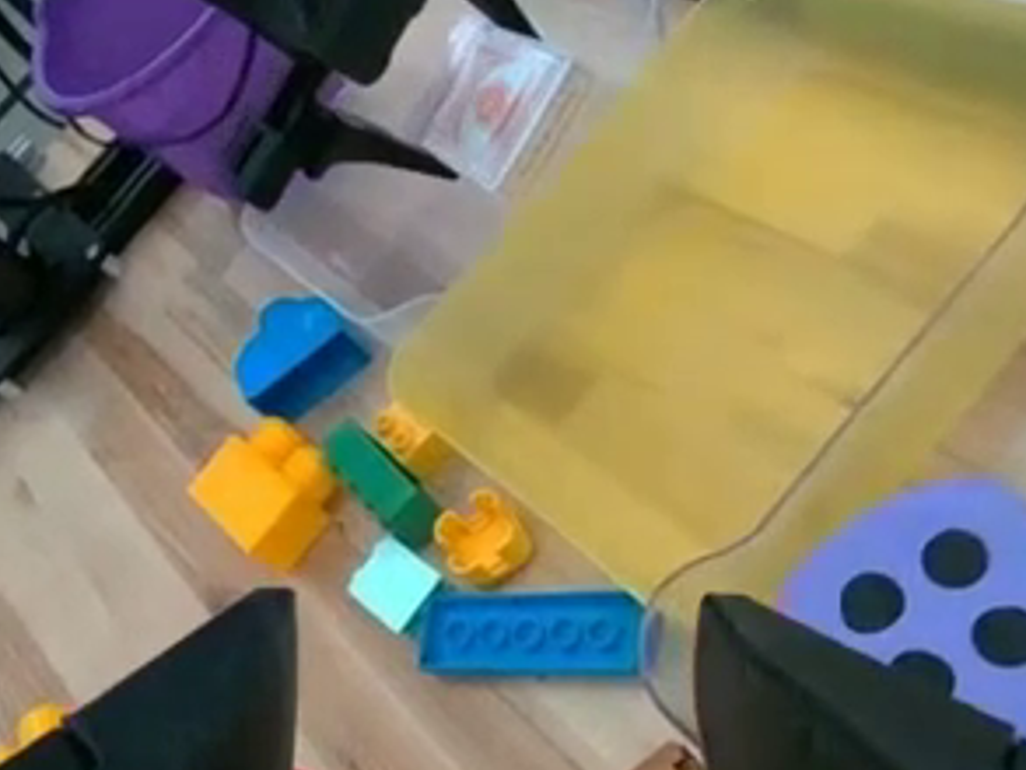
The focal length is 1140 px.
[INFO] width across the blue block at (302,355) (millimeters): 63
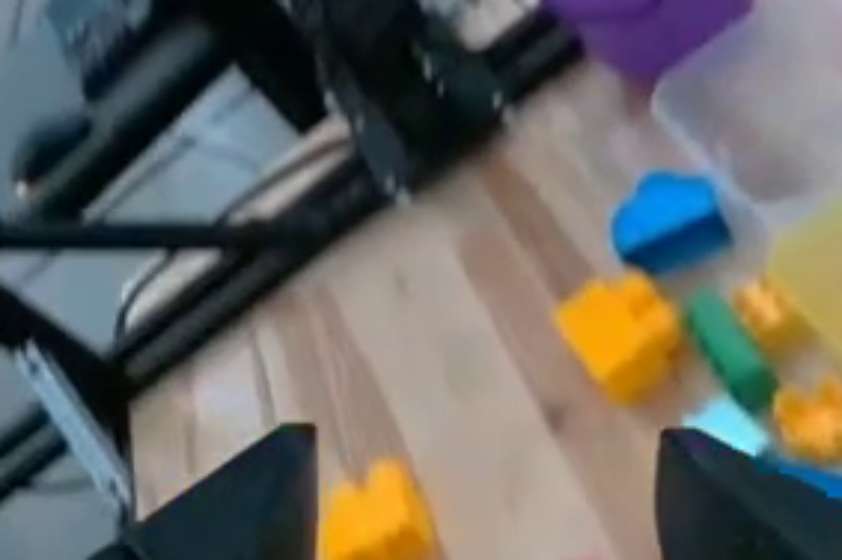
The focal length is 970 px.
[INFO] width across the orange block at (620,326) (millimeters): 56
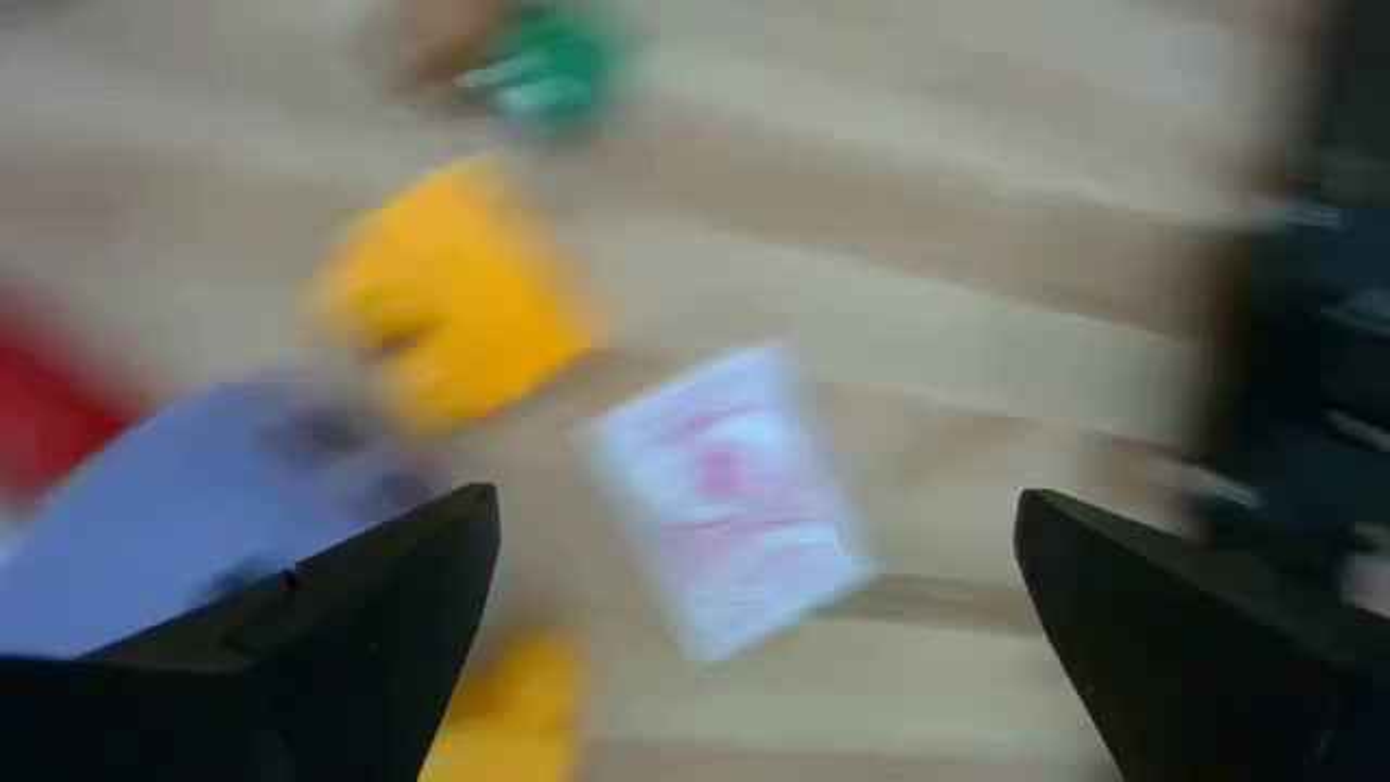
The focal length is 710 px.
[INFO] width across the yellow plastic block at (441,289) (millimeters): 60
